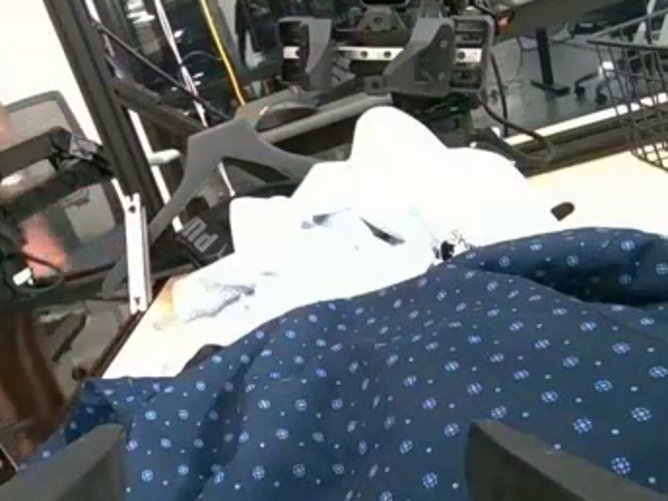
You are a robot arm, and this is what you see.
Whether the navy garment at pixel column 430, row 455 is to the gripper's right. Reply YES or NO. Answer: YES
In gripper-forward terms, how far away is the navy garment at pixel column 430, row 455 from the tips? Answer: The forward distance from the fingertips along the tool axis to the navy garment at pixel column 430, row 455 is 9.7 centimeters.
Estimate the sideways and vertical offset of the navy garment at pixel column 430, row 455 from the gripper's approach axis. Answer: To line the gripper up with the navy garment at pixel column 430, row 455 in its own frame, it should move 5.3 centimeters right and 6.0 centimeters down.
